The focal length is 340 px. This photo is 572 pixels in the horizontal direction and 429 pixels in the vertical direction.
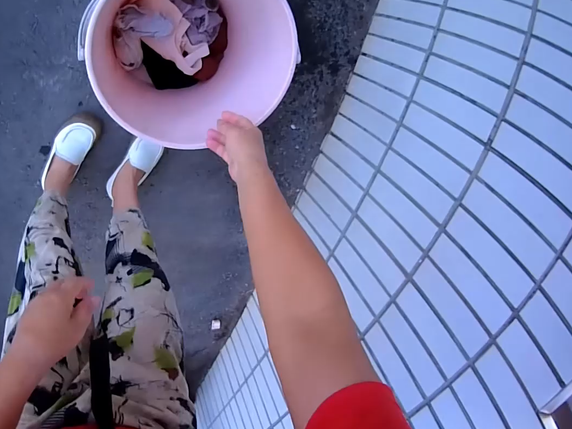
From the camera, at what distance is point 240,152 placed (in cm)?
44.6

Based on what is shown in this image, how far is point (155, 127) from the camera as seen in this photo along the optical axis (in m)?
0.532

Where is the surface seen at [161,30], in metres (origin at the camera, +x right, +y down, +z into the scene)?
(-0.218, -0.367, 0.559)

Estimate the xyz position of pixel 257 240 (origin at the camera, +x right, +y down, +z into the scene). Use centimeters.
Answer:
(-3.3, 3.0, 38.6)

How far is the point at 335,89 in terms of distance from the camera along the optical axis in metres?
0.971

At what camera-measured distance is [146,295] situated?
554mm

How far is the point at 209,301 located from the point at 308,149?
2.300ft

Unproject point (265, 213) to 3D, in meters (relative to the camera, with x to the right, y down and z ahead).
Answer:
(-0.025, -0.001, 0.401)

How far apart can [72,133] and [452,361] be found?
101.4cm

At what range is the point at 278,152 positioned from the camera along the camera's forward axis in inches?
40.57

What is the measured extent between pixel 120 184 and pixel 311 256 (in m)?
0.604

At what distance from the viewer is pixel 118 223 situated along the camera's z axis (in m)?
0.690

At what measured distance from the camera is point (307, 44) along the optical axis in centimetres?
86.4

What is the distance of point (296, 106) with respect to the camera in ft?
3.171

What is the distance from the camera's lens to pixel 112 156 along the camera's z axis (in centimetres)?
80.3

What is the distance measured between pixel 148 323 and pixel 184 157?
0.531 metres

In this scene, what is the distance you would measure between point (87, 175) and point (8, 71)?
1.222 feet

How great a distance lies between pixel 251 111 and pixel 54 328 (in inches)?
19.82
